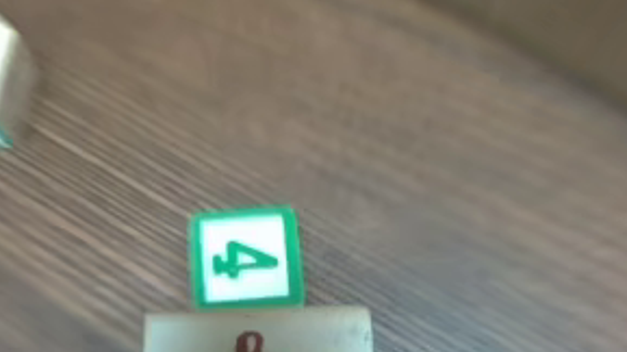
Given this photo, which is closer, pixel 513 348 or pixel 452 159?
pixel 513 348

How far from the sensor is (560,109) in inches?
10.10

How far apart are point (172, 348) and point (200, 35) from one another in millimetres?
183

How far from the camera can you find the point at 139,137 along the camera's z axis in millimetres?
240

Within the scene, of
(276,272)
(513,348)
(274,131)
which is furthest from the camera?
(274,131)

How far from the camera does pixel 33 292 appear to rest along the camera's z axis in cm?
21.8

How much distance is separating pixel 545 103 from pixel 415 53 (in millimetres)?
50

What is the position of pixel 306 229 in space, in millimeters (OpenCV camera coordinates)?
(-2, 17, 232)

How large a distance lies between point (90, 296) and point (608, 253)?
17.0 cm

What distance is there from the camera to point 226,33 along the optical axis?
259mm

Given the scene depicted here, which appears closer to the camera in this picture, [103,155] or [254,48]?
[103,155]

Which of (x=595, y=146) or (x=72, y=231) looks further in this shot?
(x=595, y=146)

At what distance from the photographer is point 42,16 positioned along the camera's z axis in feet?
0.836

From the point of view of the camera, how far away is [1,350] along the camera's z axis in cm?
21.0

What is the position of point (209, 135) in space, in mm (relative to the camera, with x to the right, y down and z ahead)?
(-36, -14, 242)

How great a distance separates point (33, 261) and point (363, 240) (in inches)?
4.19

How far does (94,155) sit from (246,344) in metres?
0.161

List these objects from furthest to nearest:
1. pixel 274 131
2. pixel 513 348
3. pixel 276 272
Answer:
1. pixel 274 131
2. pixel 513 348
3. pixel 276 272

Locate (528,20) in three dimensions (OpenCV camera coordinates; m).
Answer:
(0.074, -0.054, 0.248)

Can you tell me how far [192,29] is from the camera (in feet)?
0.847

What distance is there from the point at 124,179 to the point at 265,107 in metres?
0.055

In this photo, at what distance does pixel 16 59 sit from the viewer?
225 millimetres

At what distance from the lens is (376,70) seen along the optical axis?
25.7 centimetres
